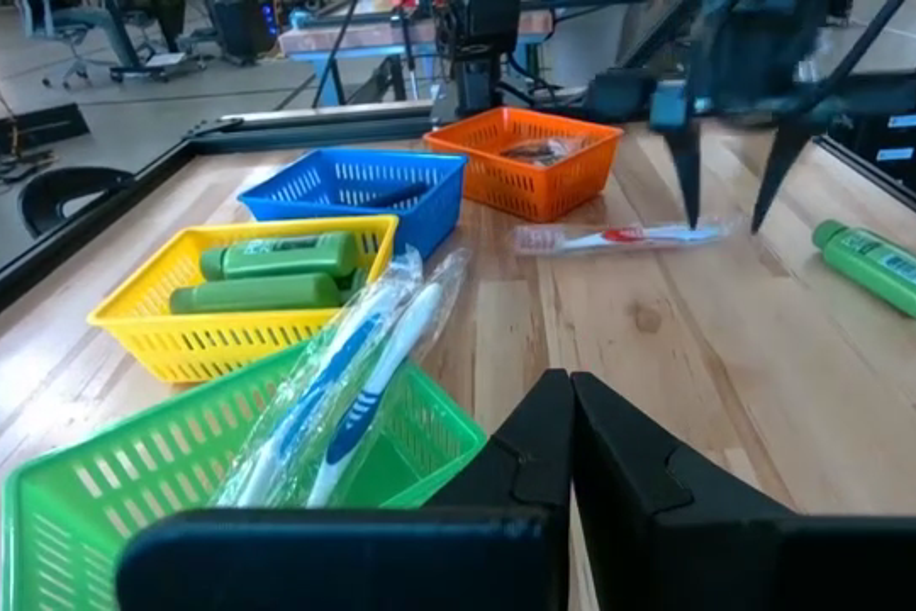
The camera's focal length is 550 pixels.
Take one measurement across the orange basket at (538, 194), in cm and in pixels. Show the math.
Actual size: about 16.1 cm
Opposite edges: (428, 145), (606, 180)
Apparent size = sqrt((606 - 428)^2 + (180 - 145)^2) = 181 px
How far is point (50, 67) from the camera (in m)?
3.589
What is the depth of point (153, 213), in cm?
53.2
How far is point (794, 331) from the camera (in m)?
0.324
